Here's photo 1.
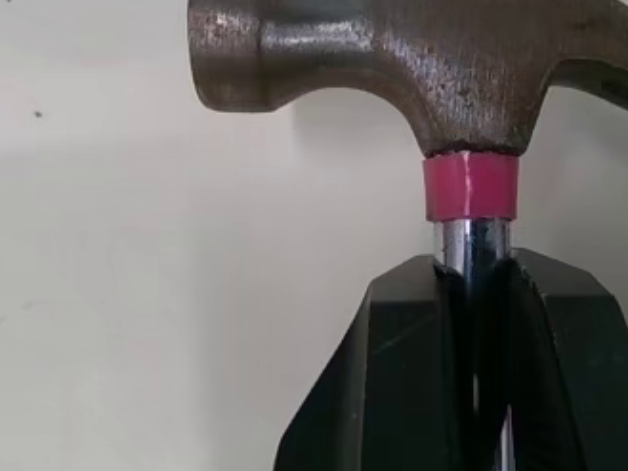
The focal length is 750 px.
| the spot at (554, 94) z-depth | 13.0 cm. |
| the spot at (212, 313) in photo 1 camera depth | 12.1 cm. |
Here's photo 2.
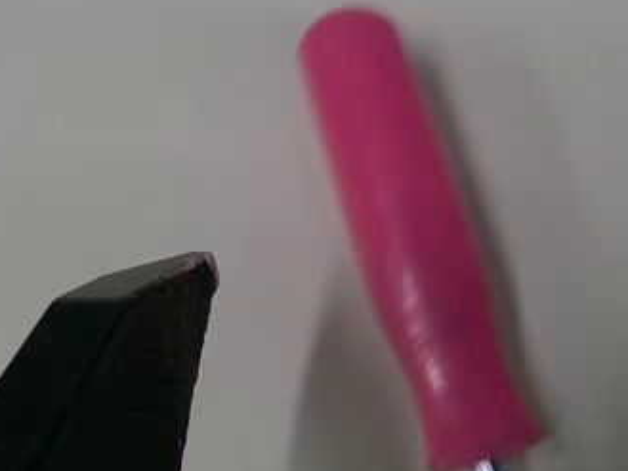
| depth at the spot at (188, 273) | 9.3 cm. |
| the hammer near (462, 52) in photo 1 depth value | 9.4 cm. |
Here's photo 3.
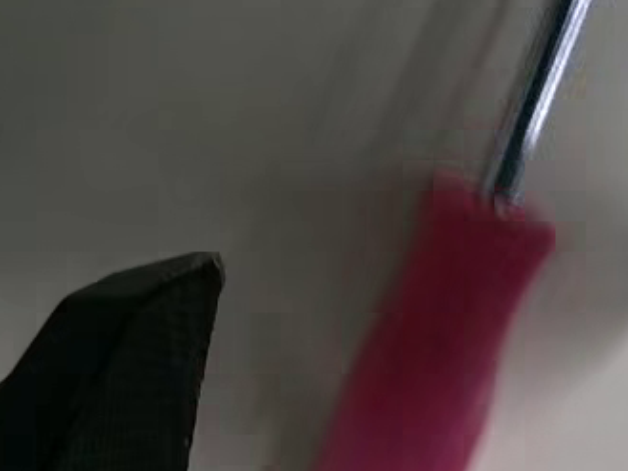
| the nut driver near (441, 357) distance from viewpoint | 10.3 cm. |
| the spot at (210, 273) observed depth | 9.9 cm. |
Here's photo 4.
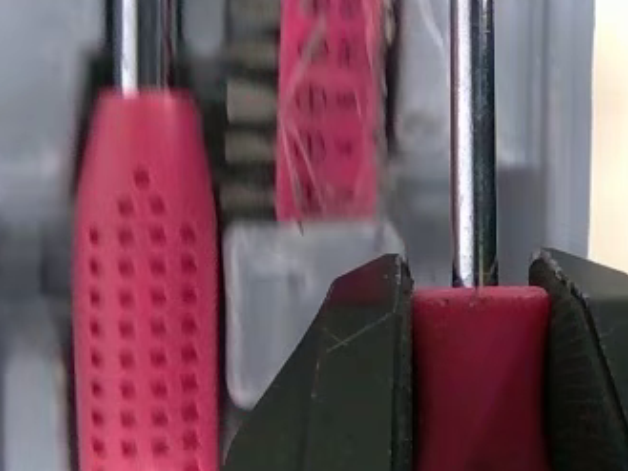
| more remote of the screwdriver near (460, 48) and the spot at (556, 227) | The spot at (556, 227). |
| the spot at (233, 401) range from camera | 12.7 cm. |
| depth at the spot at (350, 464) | 6.1 cm. |
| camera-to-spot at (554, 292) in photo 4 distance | 8.2 cm. |
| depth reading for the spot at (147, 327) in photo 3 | 7.8 cm. |
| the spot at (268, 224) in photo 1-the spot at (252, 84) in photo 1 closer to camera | The spot at (252, 84) in photo 1. |
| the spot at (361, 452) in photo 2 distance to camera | 11.7 cm. |
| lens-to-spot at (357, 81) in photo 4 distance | 12.2 cm. |
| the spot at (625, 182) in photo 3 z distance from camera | 9.9 cm. |
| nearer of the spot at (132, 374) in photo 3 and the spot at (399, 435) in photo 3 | The spot at (132, 374) in photo 3. |
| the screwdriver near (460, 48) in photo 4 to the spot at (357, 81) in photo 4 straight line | 2.8 cm. |
